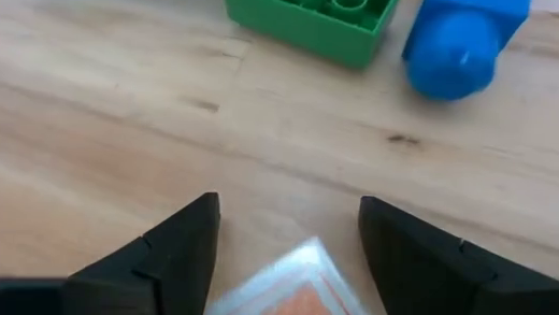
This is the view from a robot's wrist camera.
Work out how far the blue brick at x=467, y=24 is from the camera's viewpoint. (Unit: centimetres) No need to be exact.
11 cm
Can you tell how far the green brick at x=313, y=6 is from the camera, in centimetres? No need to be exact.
14 cm
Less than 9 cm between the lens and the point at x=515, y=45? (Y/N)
N
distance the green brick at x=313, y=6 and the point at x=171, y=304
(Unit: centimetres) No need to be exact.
12 cm
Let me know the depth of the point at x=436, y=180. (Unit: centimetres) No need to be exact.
12 cm
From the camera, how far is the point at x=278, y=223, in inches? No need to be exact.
5 in
